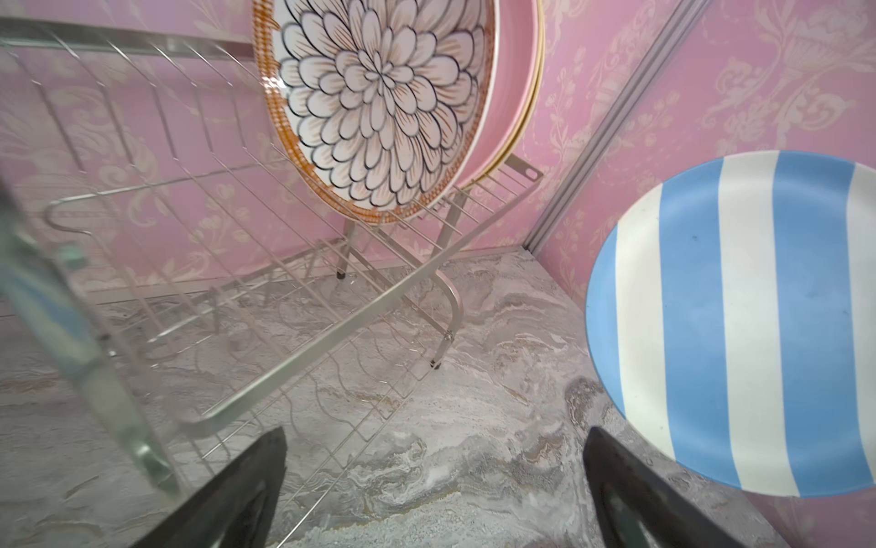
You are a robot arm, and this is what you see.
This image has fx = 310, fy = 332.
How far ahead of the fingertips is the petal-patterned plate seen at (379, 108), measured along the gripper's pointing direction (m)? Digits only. 0.202
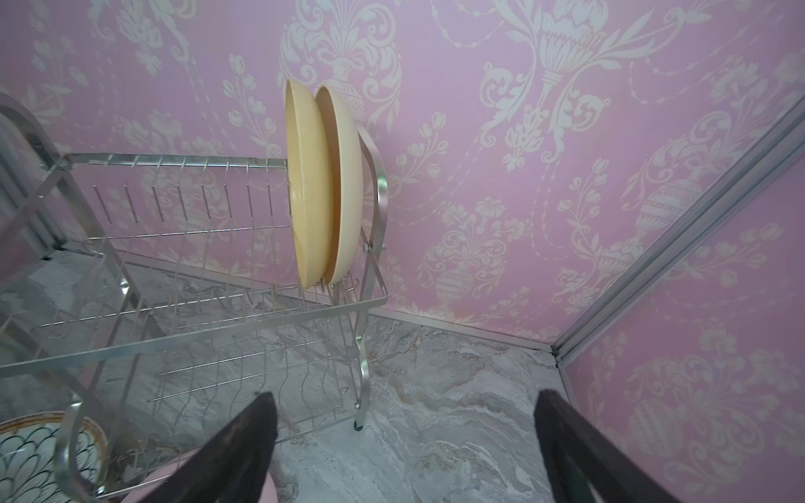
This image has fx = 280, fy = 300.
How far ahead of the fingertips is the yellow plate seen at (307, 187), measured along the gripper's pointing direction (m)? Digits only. 0.148
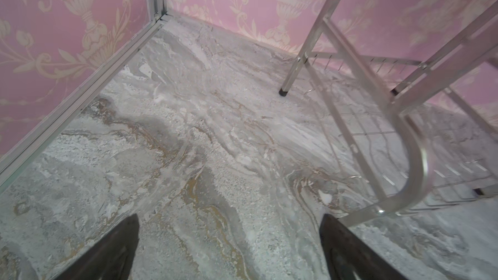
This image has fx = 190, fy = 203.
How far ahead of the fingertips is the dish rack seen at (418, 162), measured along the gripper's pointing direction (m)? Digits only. 0.062
